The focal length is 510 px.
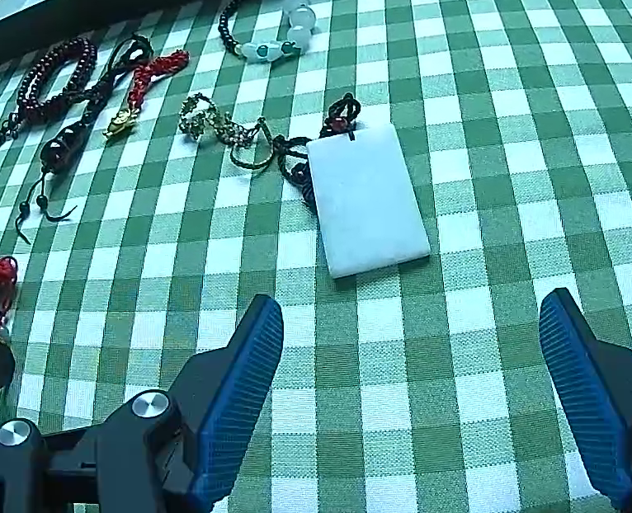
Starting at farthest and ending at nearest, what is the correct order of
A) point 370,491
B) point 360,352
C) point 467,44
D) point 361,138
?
point 467,44 → point 361,138 → point 360,352 → point 370,491

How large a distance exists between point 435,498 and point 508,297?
0.068 metres

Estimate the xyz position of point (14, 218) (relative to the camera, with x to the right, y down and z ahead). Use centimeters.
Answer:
(-16.1, -1.3, 23.2)

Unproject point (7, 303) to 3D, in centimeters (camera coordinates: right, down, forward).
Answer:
(-14.7, 2.8, 20.6)

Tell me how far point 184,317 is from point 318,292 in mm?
51

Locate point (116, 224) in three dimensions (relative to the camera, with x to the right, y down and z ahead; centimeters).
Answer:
(-8.8, -1.1, 21.0)

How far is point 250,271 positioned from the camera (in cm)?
18.2

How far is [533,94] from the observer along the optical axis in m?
0.188

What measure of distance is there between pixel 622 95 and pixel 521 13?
0.071 m

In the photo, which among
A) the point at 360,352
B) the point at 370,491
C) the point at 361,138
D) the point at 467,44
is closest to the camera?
the point at 370,491

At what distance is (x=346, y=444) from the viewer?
0.476ft

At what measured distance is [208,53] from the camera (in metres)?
0.253

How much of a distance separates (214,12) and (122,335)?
19.6 centimetres

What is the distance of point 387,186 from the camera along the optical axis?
17.2cm

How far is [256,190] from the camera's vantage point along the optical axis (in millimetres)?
199

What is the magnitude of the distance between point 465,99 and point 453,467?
0.469 ft

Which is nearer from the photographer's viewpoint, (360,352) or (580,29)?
(360,352)

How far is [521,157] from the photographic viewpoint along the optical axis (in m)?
0.175

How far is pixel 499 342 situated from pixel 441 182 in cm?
6.4

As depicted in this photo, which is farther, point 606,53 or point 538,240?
point 606,53

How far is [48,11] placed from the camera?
28.5cm

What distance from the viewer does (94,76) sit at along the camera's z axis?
0.273m

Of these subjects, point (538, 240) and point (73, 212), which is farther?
point (73, 212)
